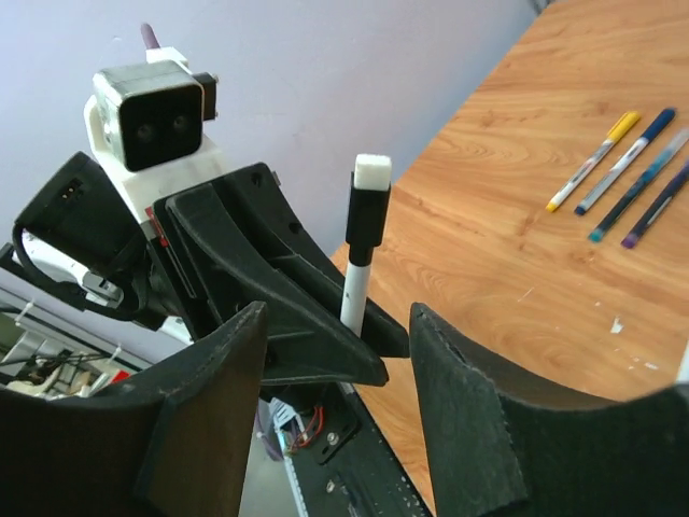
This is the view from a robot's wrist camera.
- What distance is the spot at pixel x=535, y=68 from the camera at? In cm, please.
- Roughly 66.5 centimeters.
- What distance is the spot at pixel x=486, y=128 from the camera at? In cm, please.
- Roughly 66.4 centimeters.
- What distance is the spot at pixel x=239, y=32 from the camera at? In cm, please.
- Roughly 65.9 centimeters.
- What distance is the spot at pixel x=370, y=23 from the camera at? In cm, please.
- Roughly 71.9 centimeters.
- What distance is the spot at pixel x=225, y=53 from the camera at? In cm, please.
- Roughly 66.2 centimeters.
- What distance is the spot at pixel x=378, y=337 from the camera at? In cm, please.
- Roughly 17.7 centimeters.
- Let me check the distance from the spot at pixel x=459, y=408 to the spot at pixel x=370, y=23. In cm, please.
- Roughly 76.6 centimeters.
